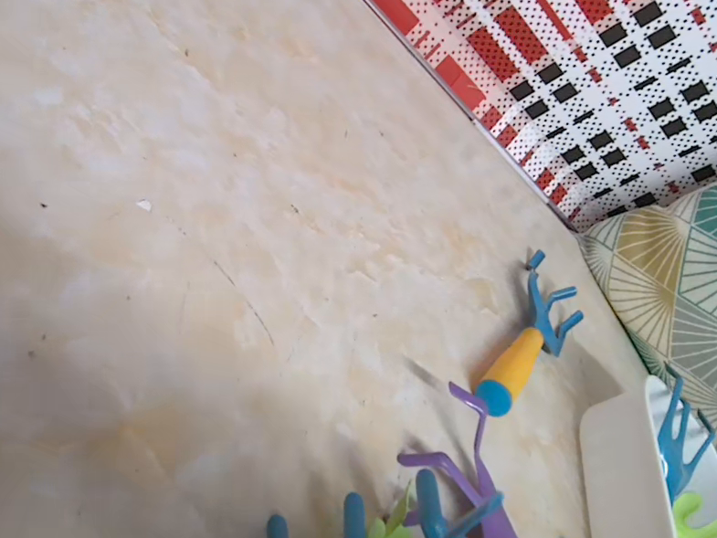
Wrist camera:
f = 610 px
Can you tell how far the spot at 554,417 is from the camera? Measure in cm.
Around 50.8 cm.

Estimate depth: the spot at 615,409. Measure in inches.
Around 19.9 in.

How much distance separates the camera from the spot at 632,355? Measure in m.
Around 0.721 m.

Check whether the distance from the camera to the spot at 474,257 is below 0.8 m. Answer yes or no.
Yes.

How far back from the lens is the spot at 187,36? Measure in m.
Around 0.338 m.

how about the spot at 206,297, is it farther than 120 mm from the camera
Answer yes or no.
Yes.

